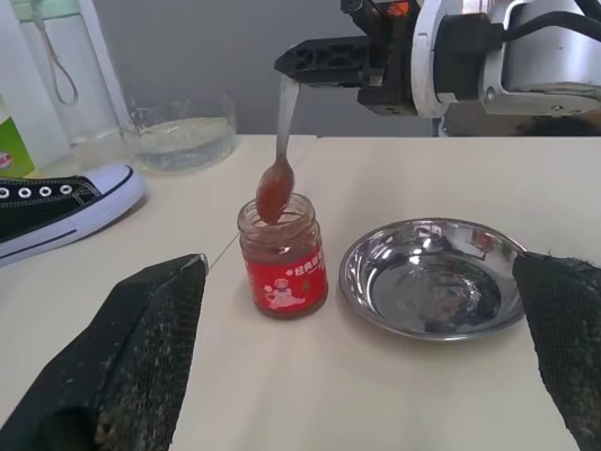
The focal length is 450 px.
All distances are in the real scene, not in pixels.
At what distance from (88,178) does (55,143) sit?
10.03 inches

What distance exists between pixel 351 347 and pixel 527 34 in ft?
0.682

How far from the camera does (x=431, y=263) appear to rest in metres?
0.347

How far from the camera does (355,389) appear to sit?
0.267 meters

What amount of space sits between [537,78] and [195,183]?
1.447 feet

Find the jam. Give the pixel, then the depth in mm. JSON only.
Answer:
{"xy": [285, 261], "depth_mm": 293}

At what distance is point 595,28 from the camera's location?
173 millimetres

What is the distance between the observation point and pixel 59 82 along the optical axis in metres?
0.559

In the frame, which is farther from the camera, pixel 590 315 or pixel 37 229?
pixel 37 229

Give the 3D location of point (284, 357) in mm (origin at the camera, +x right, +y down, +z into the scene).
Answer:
(-10, 89, 297)

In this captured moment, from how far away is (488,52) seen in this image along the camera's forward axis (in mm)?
212

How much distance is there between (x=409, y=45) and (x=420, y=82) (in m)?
0.020

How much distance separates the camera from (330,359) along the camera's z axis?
290mm

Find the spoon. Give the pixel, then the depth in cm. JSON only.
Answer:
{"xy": [283, 141], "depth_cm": 27.8}

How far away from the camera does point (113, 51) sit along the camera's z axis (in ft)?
2.607

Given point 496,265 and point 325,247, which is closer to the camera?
point 496,265

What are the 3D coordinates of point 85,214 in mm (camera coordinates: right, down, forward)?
(-222, -10, 470)

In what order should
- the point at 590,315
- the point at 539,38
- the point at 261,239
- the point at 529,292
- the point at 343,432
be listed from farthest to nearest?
the point at 261,239 → the point at 343,432 → the point at 539,38 → the point at 529,292 → the point at 590,315

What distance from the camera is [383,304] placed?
0.318m
